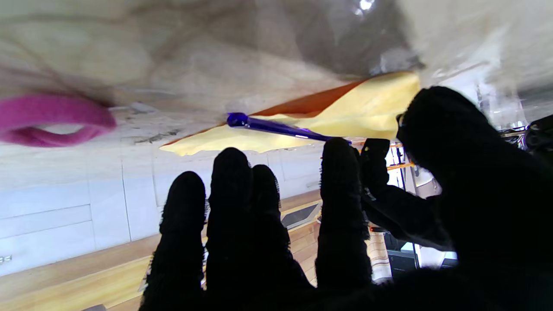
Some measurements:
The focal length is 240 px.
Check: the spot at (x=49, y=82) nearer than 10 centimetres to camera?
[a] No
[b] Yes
[b]
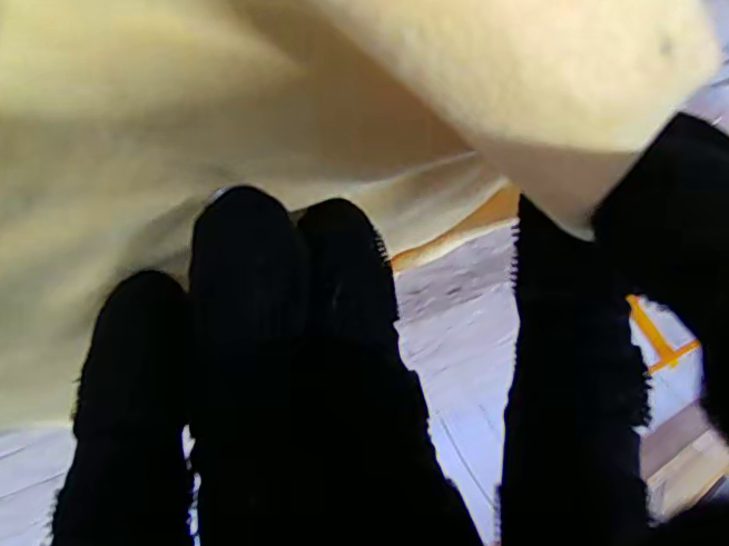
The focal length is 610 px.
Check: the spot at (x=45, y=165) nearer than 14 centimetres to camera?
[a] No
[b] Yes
[b]
